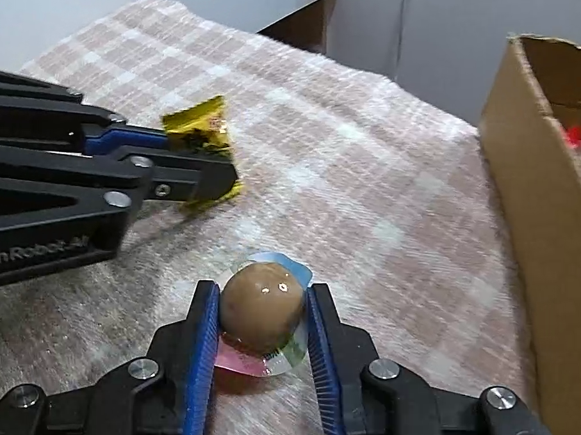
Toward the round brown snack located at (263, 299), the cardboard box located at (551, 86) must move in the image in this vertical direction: down.
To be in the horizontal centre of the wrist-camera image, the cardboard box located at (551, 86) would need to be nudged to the left.
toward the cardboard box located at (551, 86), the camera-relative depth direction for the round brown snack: farther
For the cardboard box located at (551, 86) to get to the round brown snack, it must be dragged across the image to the left.
